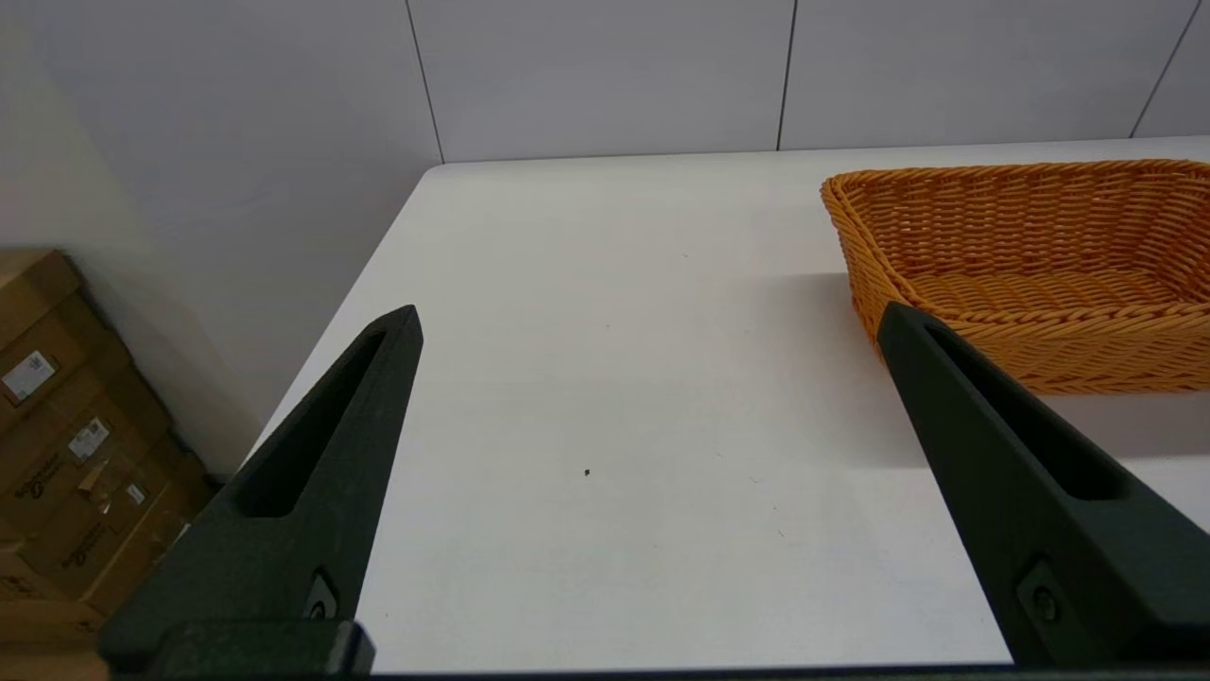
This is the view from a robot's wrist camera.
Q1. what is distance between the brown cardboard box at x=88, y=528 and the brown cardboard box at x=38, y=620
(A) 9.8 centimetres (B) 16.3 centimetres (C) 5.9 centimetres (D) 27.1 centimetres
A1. (B)

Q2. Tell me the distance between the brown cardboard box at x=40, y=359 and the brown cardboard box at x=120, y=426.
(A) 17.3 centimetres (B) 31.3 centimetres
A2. (A)

